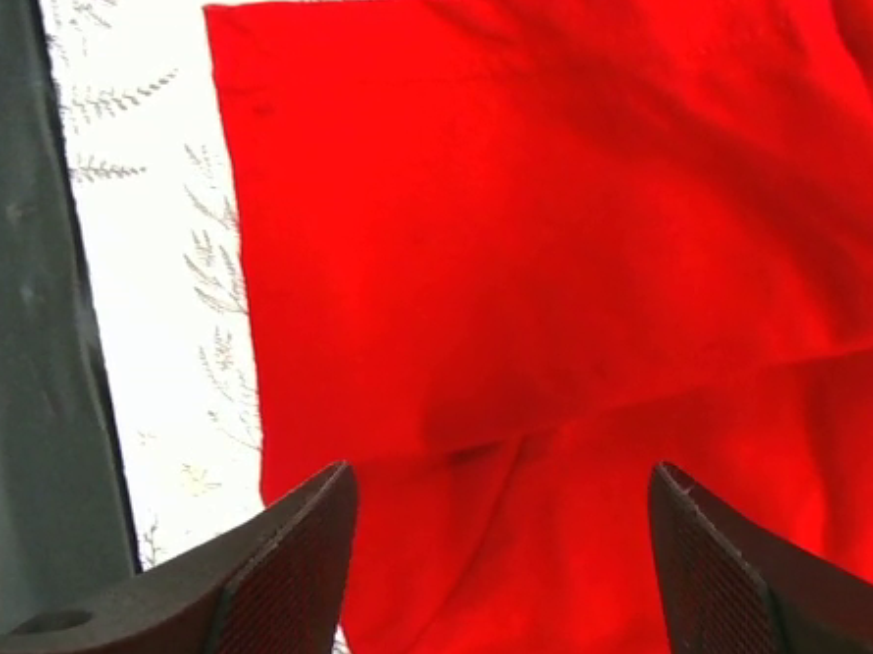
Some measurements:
Please say distance from gripper finger tip until the red cloth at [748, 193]. (in m) Return JSON. Answer: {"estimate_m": 0.071}
